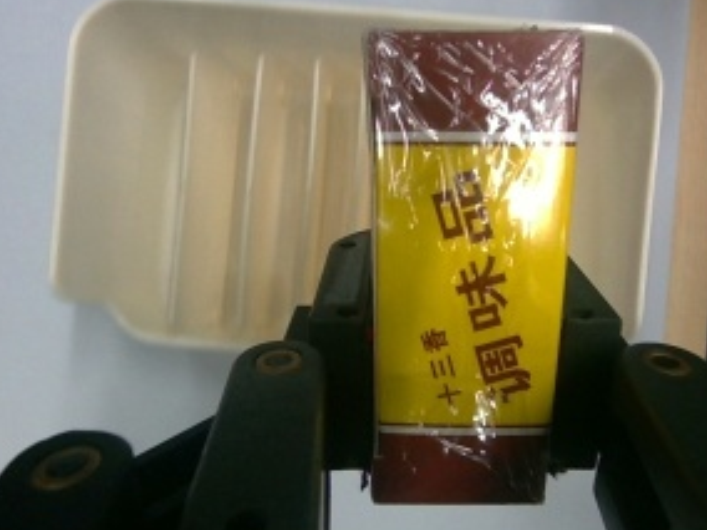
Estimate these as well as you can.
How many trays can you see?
There is one tray.
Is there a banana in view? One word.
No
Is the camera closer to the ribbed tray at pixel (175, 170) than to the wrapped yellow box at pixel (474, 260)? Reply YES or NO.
NO
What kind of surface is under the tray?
It's on a plain, pale grey-blue surface.
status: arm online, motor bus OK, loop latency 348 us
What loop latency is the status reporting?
348 us
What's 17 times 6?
17 times 6 is 102.
